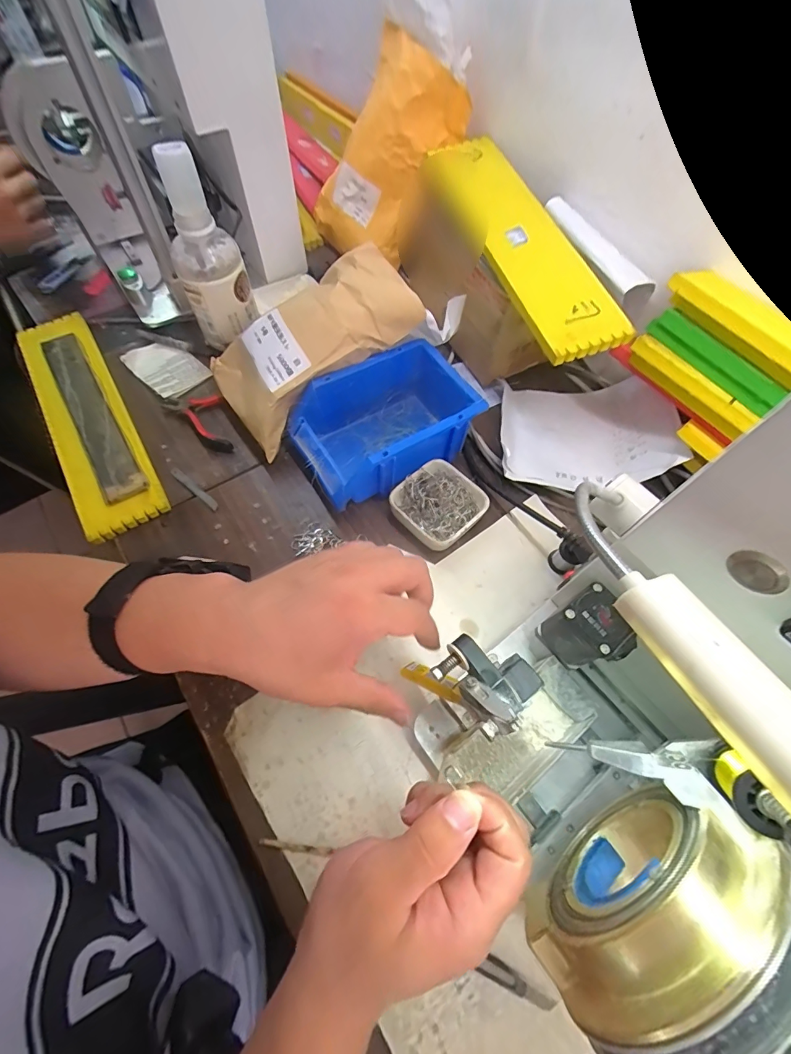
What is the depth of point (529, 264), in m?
0.442
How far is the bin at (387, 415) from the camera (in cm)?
45.8
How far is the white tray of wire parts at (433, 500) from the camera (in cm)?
44.3
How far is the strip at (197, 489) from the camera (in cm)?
46.1
